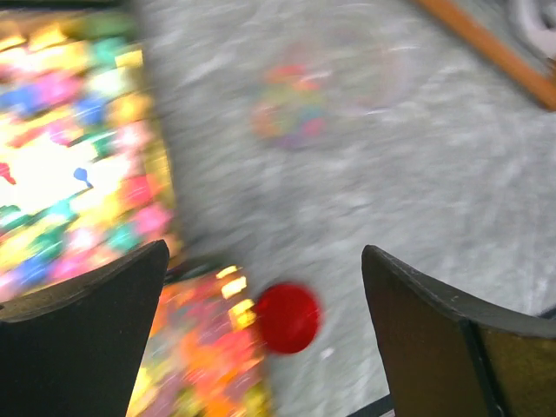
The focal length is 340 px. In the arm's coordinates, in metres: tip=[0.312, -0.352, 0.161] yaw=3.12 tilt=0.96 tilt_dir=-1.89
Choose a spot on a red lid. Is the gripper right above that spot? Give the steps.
Red lid: at (288, 310)
Going straight down, the gripper lands at: (203, 233)
Error right in the image: about 0.075 m
Error up in the image: about -0.069 m
Image right, in the arm's axes = (cos(yaw), sin(yaw)) = (cos(3.12), sin(3.12)) = (-1.000, 0.022)
Image up, in the arm's axes = (-sin(yaw), cos(yaw)) = (-0.022, -1.000)
Move = error right * image right + error up * image up = 0.075 * (-1.000, 0.022) + (-0.069) * (-0.022, -1.000) = (-0.073, 0.071) m
New position = tip + move = (0.312, -0.352) + (-0.073, 0.071) = (0.239, -0.281) m
Length of the move = sqrt((-0.073)^2 + 0.071^2) = 0.102 m
Lined up (within 0.02 m)? 0.102 >= 0.02, so no
